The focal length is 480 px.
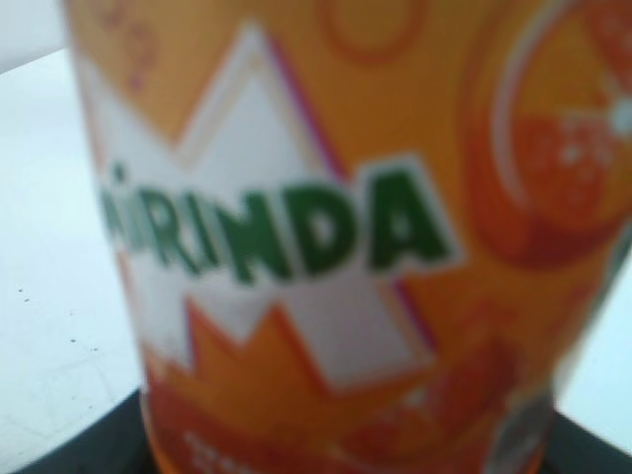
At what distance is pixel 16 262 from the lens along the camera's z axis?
262 mm

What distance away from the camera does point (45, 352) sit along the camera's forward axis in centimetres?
21.4

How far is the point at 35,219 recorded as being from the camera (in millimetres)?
297

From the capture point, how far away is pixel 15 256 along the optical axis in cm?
26.6

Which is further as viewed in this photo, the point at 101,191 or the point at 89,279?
the point at 101,191

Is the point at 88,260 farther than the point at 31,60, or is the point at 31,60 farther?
the point at 31,60

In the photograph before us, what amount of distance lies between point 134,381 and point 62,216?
14.4cm

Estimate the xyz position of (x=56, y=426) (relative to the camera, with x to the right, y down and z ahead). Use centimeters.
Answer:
(-9.7, 7.7, 18.3)

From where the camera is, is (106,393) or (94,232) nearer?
(106,393)

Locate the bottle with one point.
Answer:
[346,236]

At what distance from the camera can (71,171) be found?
352 mm

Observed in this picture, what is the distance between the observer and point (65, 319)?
23.1cm

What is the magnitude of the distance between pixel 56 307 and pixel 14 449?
0.078m

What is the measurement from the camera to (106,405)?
194 millimetres

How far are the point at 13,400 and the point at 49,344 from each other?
0.102 feet

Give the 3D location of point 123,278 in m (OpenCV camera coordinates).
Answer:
(-0.102, 0.031, 0.259)

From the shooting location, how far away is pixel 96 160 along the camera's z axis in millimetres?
368

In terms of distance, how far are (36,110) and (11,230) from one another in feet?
0.654
